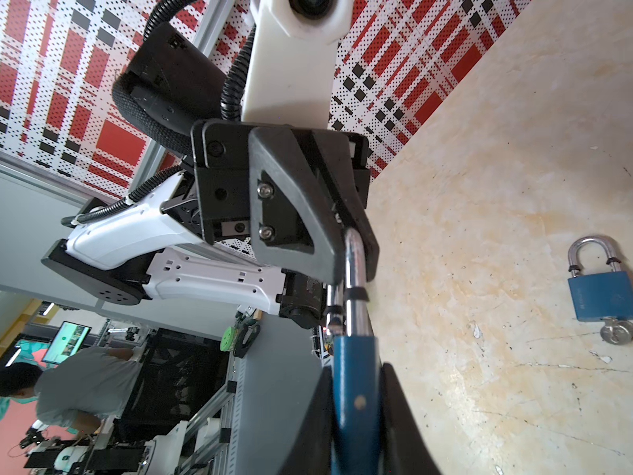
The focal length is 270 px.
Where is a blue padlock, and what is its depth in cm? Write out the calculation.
Pixel: (603, 295)
Edges: (588, 236), (609, 317)
Size in the image = √((609 - 588)² + (317 - 236)²) = 84 px
Real size ≈ 8.2 cm
Depth = focal length × real size / size in the image = 270 × 8.2 / 84 = 26.4 cm
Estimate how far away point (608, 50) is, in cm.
34.8
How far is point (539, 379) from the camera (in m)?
0.267
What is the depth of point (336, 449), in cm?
6.7
